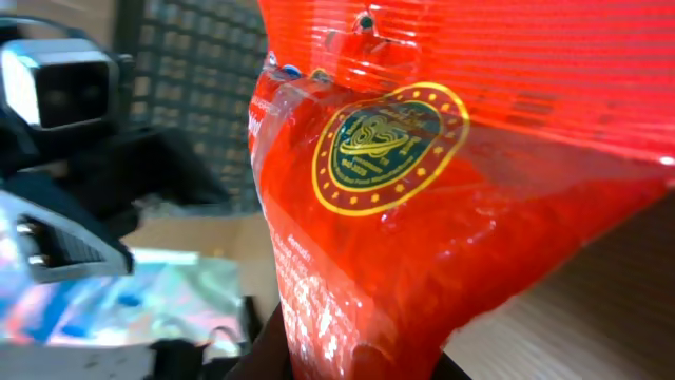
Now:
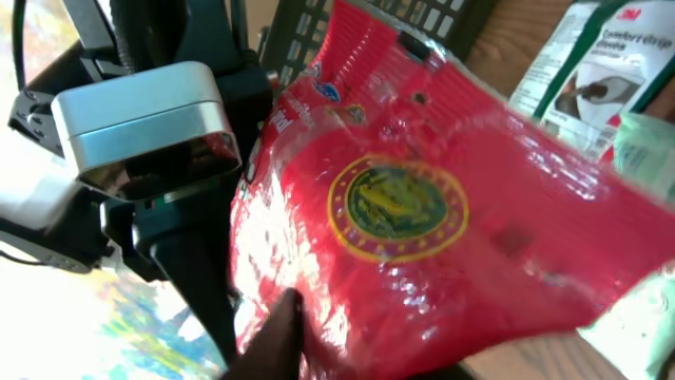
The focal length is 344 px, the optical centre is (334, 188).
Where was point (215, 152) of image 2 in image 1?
moved
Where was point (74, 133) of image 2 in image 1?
out of view
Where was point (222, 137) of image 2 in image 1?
moved
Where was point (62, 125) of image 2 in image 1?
out of view
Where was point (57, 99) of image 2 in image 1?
out of view
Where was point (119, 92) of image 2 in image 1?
out of view
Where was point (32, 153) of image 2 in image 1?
out of view
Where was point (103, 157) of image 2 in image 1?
out of view
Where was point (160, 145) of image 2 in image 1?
out of view
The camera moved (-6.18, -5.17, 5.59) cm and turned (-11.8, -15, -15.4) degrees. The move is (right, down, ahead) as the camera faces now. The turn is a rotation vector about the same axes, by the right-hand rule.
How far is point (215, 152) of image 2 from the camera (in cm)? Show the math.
Same point in image 1: it moved, so can't triangulate
Estimated depth ≈ 10.7 cm
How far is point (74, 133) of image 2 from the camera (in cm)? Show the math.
Same point in image 1: out of view, so can't triangulate
Estimated depth ≈ 8.3 cm
